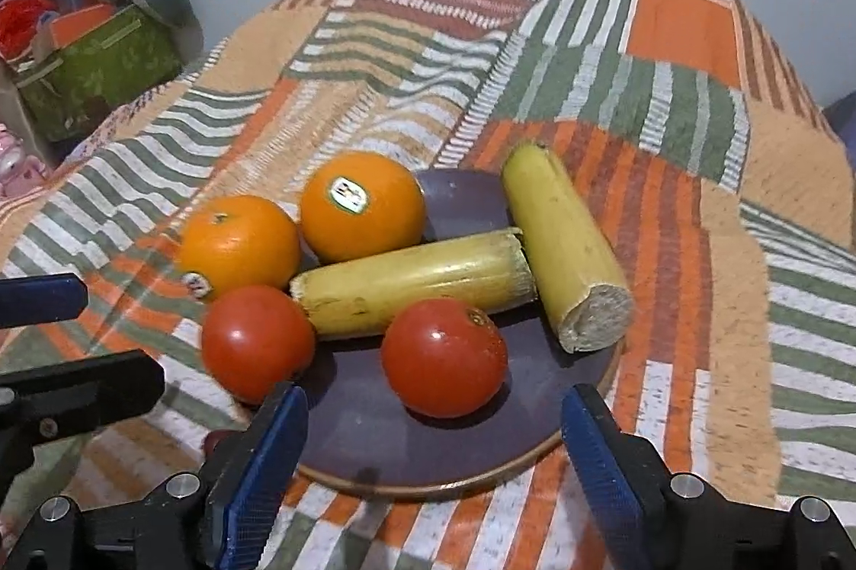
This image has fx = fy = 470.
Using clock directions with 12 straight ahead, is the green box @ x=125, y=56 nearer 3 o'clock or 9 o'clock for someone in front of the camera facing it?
3 o'clock
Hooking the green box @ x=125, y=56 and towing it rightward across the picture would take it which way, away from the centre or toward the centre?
toward the centre
